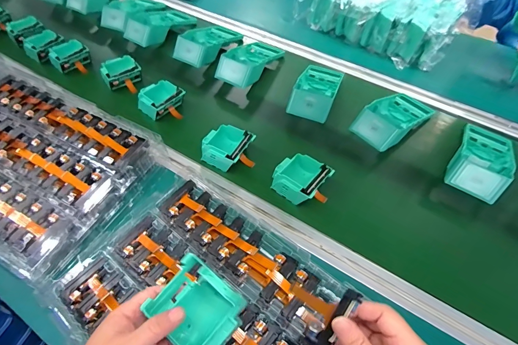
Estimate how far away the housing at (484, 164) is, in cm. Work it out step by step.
Opposite edges: (497, 134), (470, 195)
True size ~ 11.9 cm
Size in the image = sqrt((497 - 470)**2 + (195 - 134)**2) = 67 px
Focal length ~ 300 px
Distance from the camera = focal length * true size / size in the image = 300 * 11.9 / 67 = 53.3 cm
